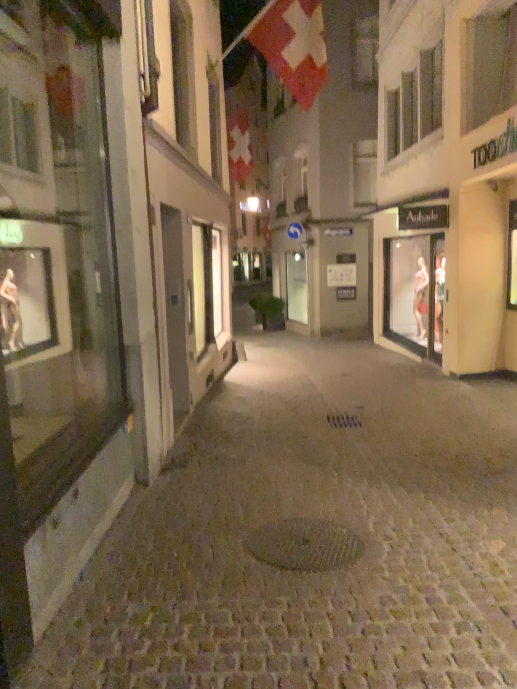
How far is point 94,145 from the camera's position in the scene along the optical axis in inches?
156

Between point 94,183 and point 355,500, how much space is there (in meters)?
2.85

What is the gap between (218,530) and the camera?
11.6 ft

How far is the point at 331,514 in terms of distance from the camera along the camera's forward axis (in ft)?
12.4

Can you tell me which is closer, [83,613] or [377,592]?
[83,613]

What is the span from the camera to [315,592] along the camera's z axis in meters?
2.83

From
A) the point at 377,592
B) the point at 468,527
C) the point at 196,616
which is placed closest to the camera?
the point at 196,616

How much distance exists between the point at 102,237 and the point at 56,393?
1185 mm

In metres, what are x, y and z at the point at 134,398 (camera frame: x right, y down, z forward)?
(-0.94, 0.47, 4.41)

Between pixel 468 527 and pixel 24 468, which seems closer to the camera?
pixel 24 468

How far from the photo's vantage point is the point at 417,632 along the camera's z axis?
2488mm

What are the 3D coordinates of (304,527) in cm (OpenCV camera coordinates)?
(29, 118, 358)

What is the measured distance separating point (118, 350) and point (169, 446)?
1100mm

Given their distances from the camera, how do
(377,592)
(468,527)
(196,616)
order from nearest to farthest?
(196,616) < (377,592) < (468,527)

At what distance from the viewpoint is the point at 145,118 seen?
14.9 feet

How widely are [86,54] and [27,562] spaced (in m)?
3.20

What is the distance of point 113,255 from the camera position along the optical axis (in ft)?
13.6

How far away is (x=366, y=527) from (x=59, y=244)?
2.57 meters

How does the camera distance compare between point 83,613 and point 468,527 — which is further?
point 468,527

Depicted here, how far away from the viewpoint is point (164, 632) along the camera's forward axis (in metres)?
2.48

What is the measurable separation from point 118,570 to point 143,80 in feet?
11.7

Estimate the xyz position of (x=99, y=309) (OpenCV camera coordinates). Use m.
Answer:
(-1.13, -0.20, 4.12)

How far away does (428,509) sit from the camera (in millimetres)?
3854
